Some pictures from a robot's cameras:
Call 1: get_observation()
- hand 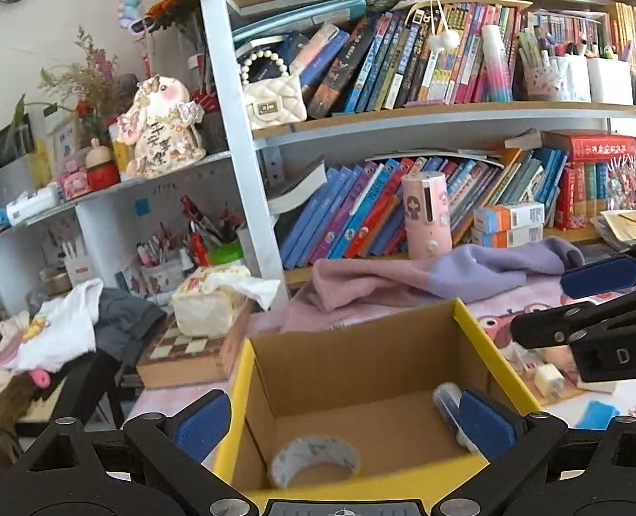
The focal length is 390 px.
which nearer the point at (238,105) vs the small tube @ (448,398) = small tube @ (448,398)
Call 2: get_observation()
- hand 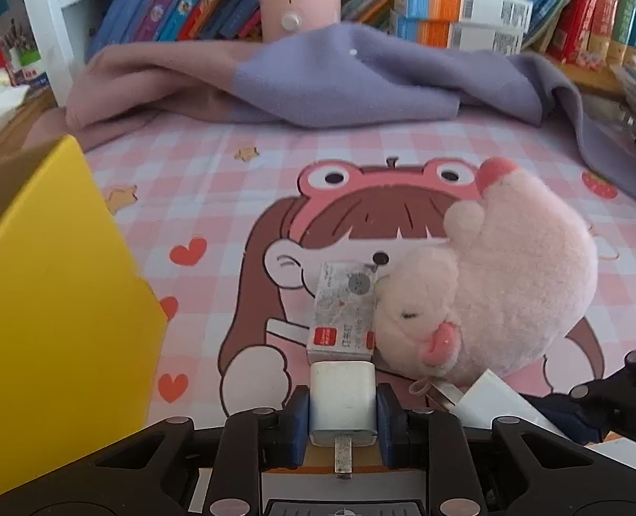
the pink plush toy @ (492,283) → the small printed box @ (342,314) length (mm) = 74
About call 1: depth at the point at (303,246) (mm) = 802
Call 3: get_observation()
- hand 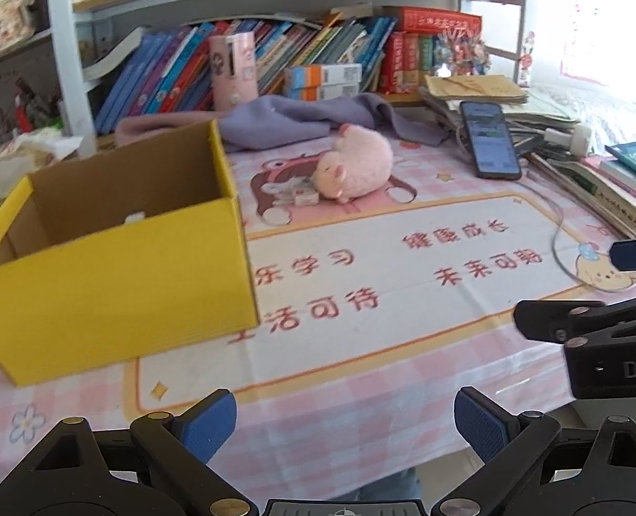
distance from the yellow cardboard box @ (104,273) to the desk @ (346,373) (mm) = 188
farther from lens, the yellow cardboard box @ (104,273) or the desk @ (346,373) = desk
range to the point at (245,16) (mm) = 673
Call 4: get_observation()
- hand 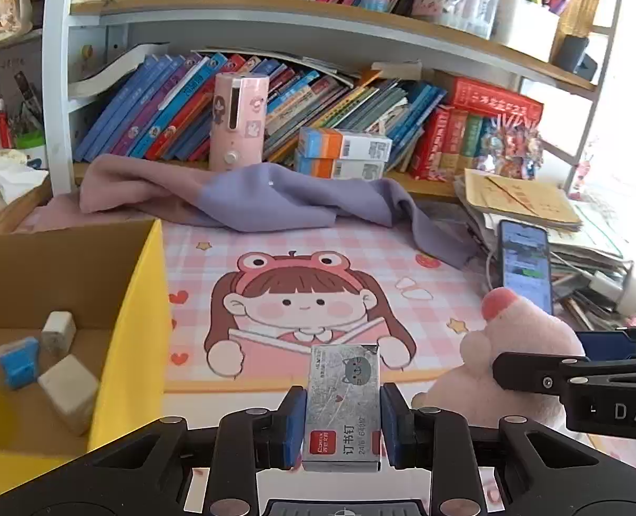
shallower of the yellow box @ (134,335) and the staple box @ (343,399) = staple box
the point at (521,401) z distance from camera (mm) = 164
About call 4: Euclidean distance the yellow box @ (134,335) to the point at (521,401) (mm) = 222
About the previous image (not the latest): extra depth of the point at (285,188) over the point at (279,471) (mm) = 247
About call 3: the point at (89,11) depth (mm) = 567
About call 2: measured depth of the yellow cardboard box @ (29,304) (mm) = 97
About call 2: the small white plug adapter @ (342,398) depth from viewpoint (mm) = 130
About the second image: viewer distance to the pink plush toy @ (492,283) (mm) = 139
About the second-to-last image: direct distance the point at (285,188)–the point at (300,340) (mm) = 272
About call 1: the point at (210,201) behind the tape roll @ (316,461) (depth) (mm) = 604
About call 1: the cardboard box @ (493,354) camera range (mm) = 311
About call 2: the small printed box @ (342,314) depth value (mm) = 185
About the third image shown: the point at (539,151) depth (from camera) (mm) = 587
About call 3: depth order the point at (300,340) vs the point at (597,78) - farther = point at (597,78)
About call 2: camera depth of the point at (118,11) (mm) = 401
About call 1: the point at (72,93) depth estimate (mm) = 717
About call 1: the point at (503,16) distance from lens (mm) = 623
